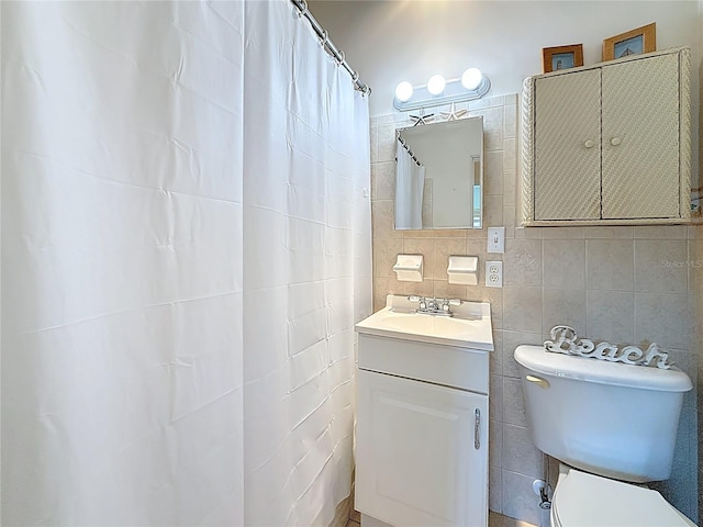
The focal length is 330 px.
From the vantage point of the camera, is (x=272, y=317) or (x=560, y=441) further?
(x=560, y=441)

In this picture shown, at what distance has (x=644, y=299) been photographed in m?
1.27

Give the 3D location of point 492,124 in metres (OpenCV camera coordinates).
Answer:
(0.65, -0.64, 1.52)

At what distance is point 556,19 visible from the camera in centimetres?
141

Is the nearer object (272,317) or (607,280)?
(272,317)

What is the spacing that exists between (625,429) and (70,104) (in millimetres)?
1679

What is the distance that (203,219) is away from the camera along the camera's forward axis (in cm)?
73

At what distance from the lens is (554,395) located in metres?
1.19

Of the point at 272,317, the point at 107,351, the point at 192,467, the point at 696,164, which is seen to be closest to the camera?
the point at 107,351

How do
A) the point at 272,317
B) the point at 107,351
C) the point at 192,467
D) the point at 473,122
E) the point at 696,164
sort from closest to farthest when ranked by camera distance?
the point at 107,351, the point at 192,467, the point at 272,317, the point at 696,164, the point at 473,122

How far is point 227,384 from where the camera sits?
2.64 ft

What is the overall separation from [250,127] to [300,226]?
35 cm

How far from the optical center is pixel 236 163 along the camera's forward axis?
81 centimetres

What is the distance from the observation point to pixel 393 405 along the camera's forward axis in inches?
51.5

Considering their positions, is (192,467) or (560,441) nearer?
(192,467)

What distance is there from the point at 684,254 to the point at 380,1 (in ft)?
5.94

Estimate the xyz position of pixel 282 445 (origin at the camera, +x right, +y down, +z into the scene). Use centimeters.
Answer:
(-21, 56, 102)

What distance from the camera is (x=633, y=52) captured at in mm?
1255

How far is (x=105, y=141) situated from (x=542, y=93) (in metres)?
1.40

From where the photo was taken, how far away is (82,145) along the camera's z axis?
0.53 metres

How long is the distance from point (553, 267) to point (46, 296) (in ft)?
5.27

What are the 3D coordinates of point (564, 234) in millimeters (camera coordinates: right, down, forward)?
(894, -122, 1384)

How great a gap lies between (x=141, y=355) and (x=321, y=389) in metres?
0.78
